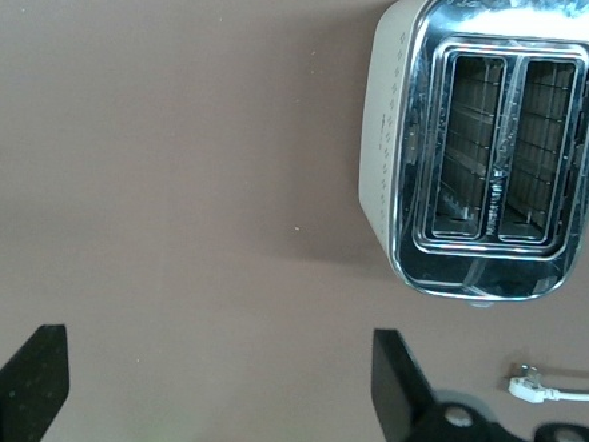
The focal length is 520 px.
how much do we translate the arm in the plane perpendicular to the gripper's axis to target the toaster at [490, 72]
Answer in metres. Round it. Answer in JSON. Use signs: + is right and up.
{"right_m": 0.19, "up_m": 0.09}
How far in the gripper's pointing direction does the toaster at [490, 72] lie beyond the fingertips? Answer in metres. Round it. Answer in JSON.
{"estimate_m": 0.24}
